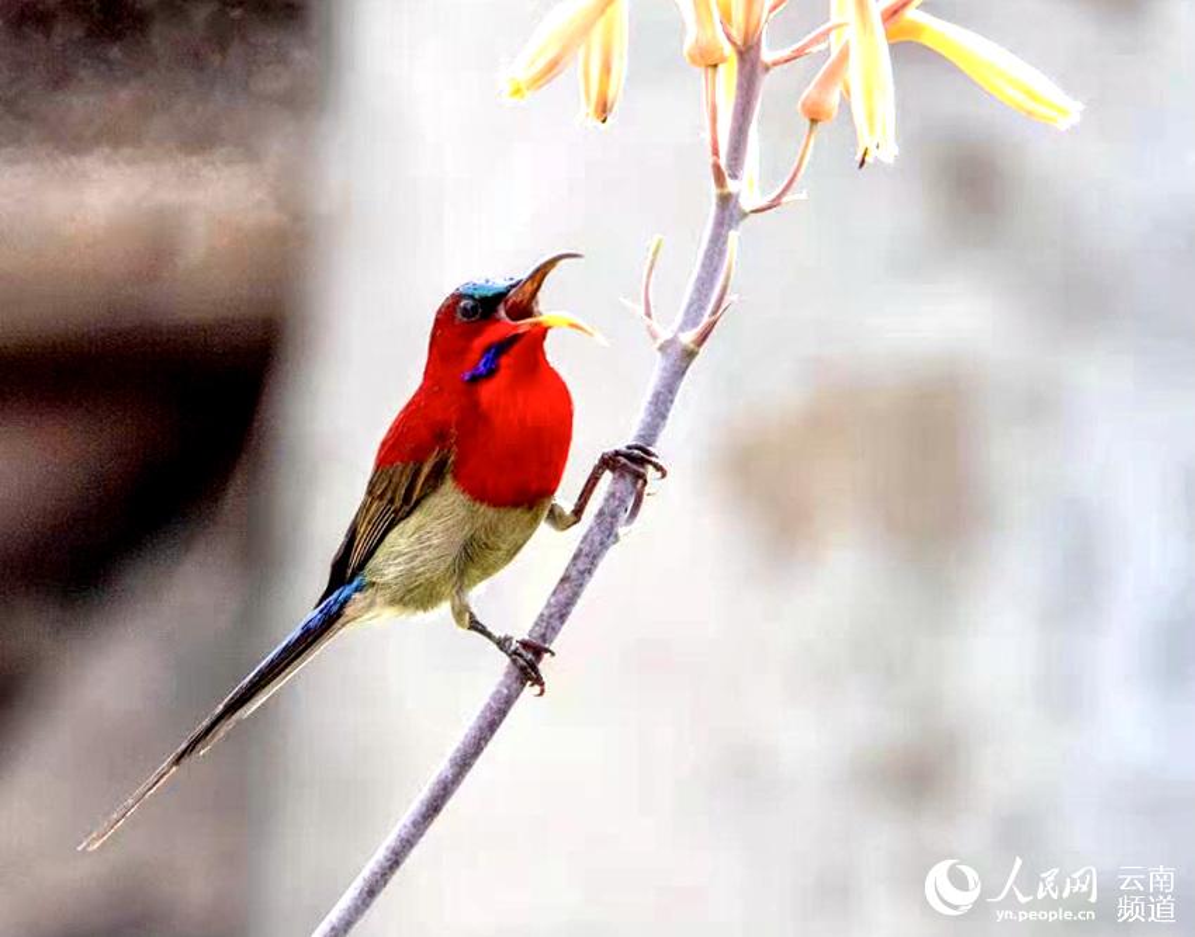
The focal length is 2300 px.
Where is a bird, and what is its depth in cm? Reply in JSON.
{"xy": [442, 496], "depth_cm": 42.0}
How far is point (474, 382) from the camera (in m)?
0.395
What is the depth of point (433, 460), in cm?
41.2
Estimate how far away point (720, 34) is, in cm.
36.4
